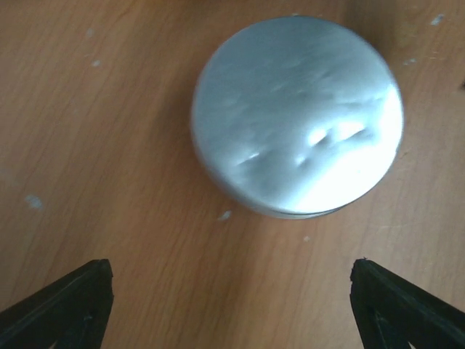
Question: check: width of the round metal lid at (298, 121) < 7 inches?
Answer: yes

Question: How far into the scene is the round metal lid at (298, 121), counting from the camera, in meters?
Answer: 0.110 meters

